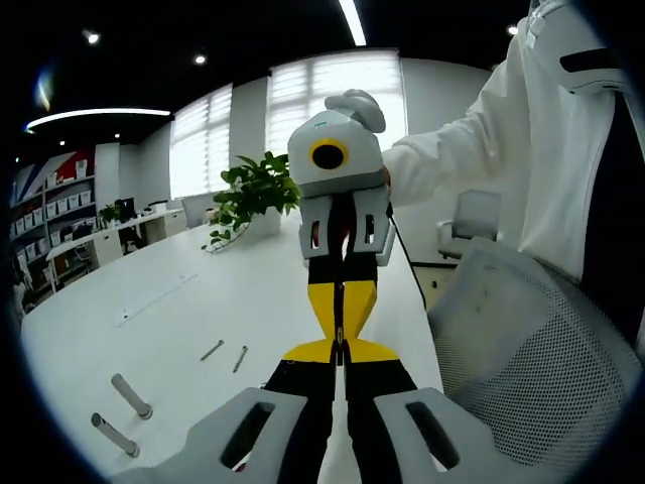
**Question:** Work out whether pixel (317, 98) or the potted plant seen at (253, 193) is the more distant one.
**Answer:** pixel (317, 98)

**Question:** Camera distance of pixel (298, 165)?
**Answer:** roughly 0.154 m

**Question:** Compute the depth of pixel (240, 177) in camera coordinates.
**Answer:** roughly 0.806 m

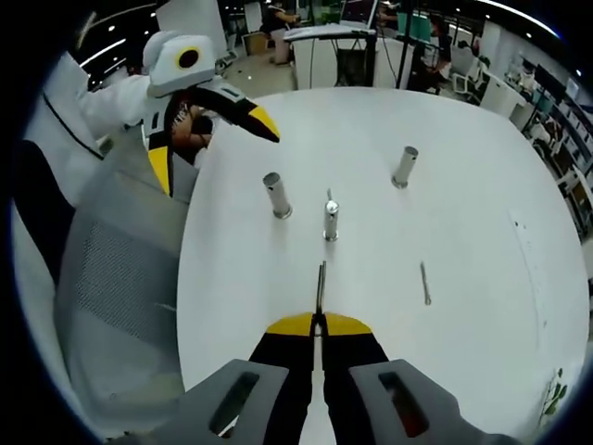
**Question:** Work out whether pixel (220, 129) or pixel (302, 239) is the more distant one.
**Answer:** pixel (220, 129)

**Question:** Camera distance of pixel (224, 310)?
**Answer:** roughly 0.203 m

**Question:** Compute the depth of pixel (193, 209) in camera coordinates.
**Answer:** roughly 0.278 m

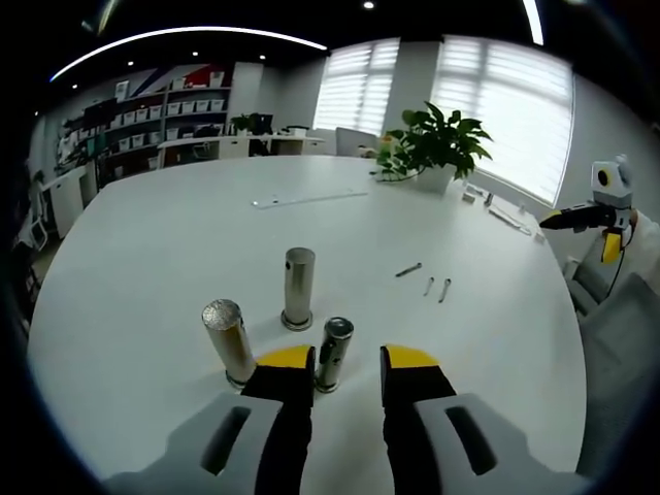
**Question:** Work out whether pixel (440, 275) or the shortest pin seen at (332, 352) is the more distant one.
**Answer:** pixel (440, 275)

**Question:** Camera distance of pixel (477, 162)?
**Answer:** roughly 1.908 m

**Question:** Compute the depth of pixel (510, 125) in camera coordinates.
**Answer:** roughly 1.480 m

